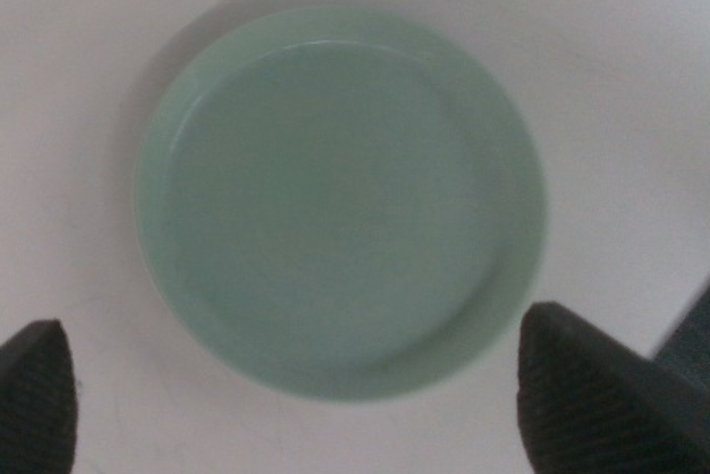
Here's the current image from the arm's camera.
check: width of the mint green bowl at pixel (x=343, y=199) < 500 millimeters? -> yep
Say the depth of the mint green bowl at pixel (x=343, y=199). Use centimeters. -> roughly 35.8 centimeters
